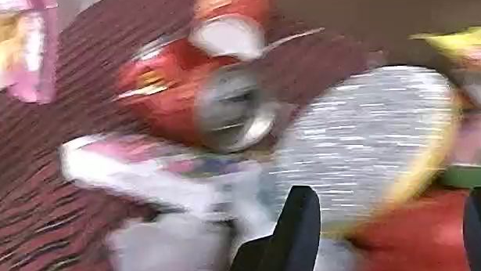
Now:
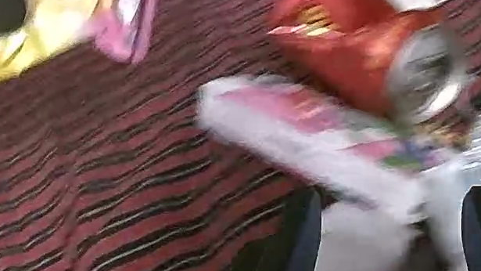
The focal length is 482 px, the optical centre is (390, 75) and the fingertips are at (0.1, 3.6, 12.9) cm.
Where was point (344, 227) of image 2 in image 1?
[170, 231]
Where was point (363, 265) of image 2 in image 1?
[184, 257]
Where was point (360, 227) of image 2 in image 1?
[180, 229]
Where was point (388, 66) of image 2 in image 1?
[198, 104]
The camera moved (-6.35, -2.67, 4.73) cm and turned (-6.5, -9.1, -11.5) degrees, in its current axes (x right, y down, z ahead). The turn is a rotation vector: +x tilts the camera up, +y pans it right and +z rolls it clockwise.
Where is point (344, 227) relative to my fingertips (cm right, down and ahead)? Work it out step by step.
Match in image 1: (170, 231)
Lens distortion: too large to triangulate
Depth ~ 17.4 cm
Right of the camera ~ -1.7 cm
Down from the camera ~ 5.7 cm
Offset = (right, down, depth) - fingertips = (-1.7, 5.7, 17.4) - (0.1, 3.6, 12.9) = (-1.8, 2.1, 4.5) cm
Between the fingers? no
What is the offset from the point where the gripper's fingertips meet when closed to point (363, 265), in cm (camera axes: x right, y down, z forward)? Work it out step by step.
Match in image 1: (184, 257)
Lens distortion: too large to triangulate
Depth ~ 17.1 cm
Right of the camera ~ -1.0 cm
Down from the camera ~ 7.1 cm
Offset = (right, down, depth) - fingertips = (-1.0, 7.1, 17.1) - (0.1, 3.6, 12.9) = (-1.1, 3.5, 4.2) cm
Between the fingers? no
